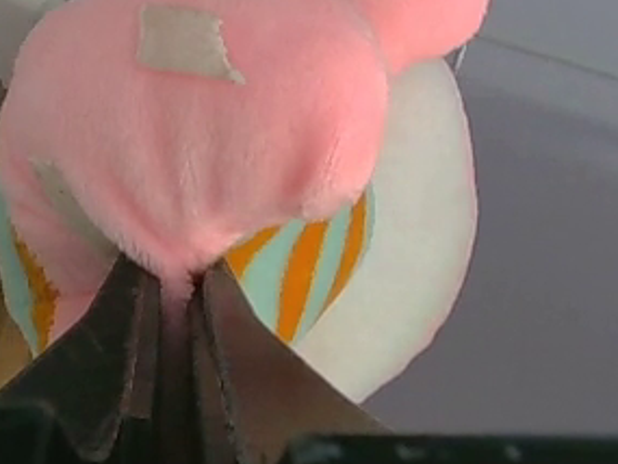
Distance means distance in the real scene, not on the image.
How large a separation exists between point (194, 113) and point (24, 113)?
29mm

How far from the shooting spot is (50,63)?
0.417 feet

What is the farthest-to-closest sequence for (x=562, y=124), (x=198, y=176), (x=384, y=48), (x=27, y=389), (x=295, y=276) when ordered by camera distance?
(x=562, y=124)
(x=384, y=48)
(x=295, y=276)
(x=198, y=176)
(x=27, y=389)

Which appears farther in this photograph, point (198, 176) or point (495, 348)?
point (495, 348)

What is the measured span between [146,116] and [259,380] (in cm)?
4.8

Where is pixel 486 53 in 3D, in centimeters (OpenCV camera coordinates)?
(9.6, -9.8, 47.8)

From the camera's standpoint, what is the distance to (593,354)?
48.3cm

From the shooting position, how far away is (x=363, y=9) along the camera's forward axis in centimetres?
16.8

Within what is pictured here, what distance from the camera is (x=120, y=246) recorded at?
4.87 inches

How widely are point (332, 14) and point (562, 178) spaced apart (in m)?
0.38

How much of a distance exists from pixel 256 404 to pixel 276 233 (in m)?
0.06

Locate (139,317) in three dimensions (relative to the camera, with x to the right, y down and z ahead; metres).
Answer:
(-0.021, 0.011, 0.107)

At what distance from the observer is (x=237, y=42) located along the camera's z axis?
0.399 feet

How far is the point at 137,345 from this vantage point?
97 mm

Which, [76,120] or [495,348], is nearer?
[76,120]

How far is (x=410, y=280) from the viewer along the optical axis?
0.568ft

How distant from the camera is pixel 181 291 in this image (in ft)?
0.40
